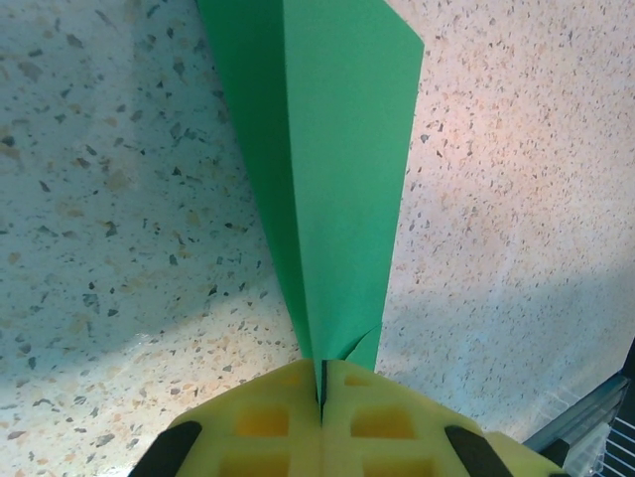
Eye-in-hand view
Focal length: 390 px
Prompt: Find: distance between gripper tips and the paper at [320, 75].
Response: 0.081 m

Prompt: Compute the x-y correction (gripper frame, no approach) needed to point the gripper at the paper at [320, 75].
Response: left: 0.001 m / up: 0.064 m

